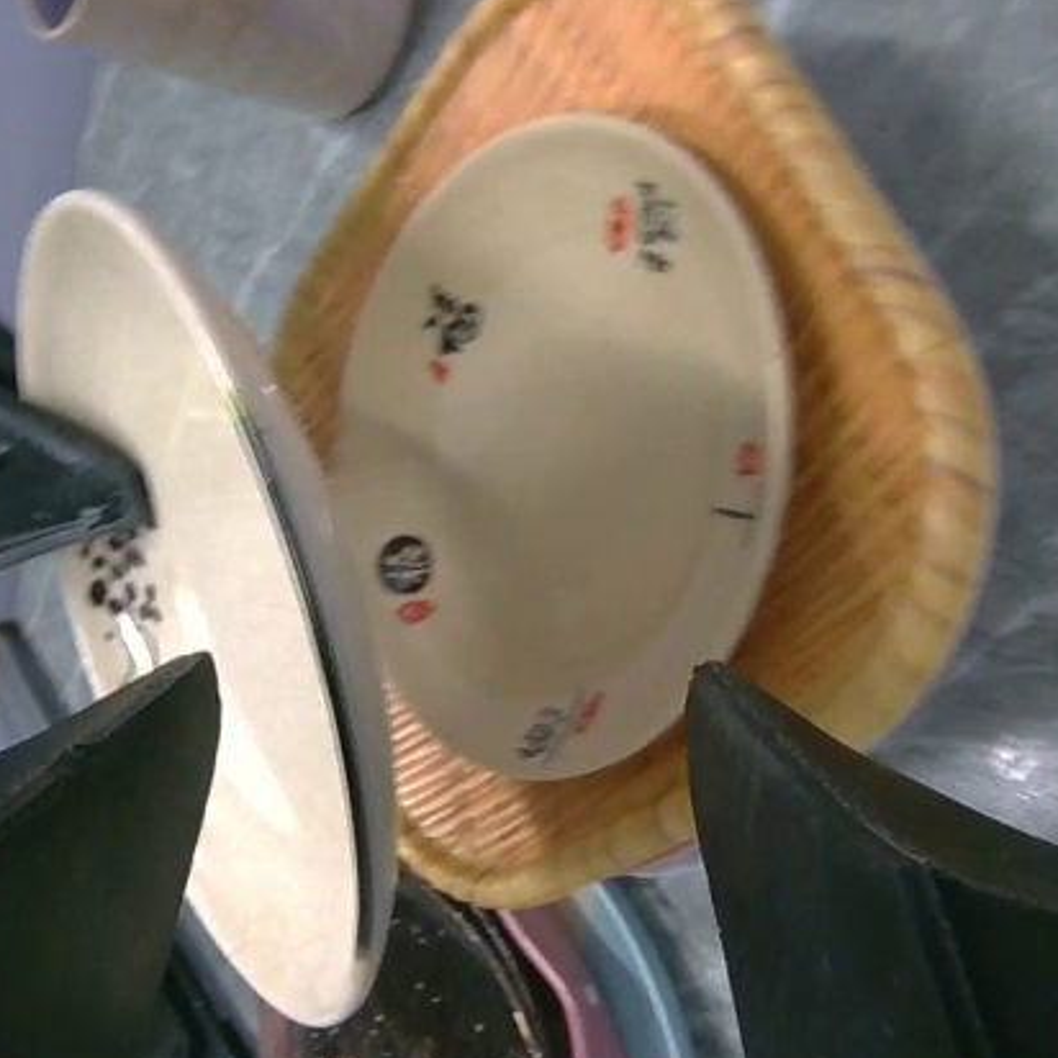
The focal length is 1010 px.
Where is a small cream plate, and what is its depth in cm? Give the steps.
Pixel: (561, 471)
Endpoints: (528, 777), (599, 116)
Size in the image = sqrt((599 - 528)**2 + (777 - 116)**2) = 665 px
Physical size ~ 14.6 cm
Depth = focal length * physical size / size in the image = 1010 * 14.6 / 665 = 22.2 cm
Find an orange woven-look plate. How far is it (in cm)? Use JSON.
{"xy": [635, 32], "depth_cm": 21.6}
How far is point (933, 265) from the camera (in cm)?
23.4
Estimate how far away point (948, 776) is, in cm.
23.5
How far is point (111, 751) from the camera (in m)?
0.11
